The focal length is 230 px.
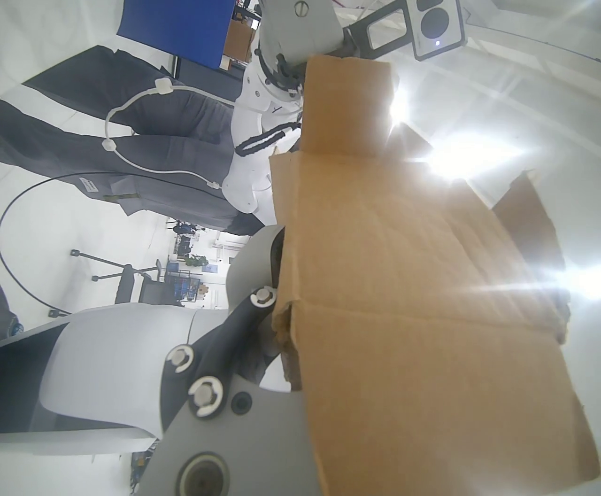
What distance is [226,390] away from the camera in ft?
0.198

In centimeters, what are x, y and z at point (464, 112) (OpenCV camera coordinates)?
(354.0, -277.5, 438.7)

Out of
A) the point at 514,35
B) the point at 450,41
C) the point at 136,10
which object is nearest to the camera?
the point at 450,41

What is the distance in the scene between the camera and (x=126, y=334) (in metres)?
0.337

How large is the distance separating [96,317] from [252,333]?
1.391ft

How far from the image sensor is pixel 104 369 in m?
0.298

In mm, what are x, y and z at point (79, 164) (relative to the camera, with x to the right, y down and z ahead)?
(-593, -232, 592)

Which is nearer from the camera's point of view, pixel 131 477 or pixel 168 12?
pixel 168 12

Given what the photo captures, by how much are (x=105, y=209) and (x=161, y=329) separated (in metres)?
2.490

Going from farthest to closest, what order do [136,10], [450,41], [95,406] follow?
1. [136,10]
2. [95,406]
3. [450,41]

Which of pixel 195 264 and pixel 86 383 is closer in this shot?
pixel 86 383

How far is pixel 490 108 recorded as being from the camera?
4.044m

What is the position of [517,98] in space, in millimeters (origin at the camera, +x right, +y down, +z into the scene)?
(4189, -2771, 3761)

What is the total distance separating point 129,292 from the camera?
193.7 cm

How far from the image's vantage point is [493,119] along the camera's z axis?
3.988 meters

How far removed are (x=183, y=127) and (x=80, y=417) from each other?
73.6 cm

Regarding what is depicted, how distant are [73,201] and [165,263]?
119.30 inches

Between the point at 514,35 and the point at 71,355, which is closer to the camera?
the point at 71,355

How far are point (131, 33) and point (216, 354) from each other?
612 mm

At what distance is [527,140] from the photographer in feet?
11.774

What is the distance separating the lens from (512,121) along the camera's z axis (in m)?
3.775

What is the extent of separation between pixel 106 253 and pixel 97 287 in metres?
0.375

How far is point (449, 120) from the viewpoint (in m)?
4.551
